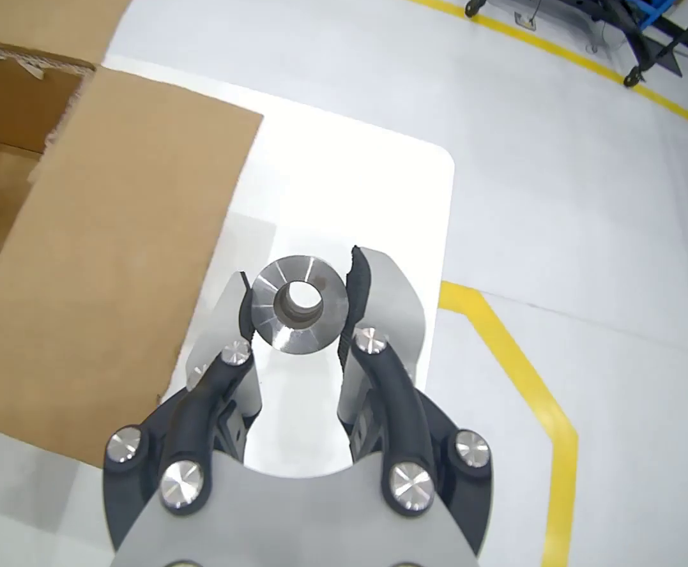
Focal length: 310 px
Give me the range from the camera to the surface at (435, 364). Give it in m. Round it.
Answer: 0.97
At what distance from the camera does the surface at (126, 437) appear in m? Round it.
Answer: 0.07
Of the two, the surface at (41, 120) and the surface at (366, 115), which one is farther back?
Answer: surface at (366, 115)
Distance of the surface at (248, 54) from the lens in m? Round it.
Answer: 1.16
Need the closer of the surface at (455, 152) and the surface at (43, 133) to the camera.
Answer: surface at (43, 133)
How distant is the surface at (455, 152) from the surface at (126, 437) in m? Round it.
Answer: 1.42
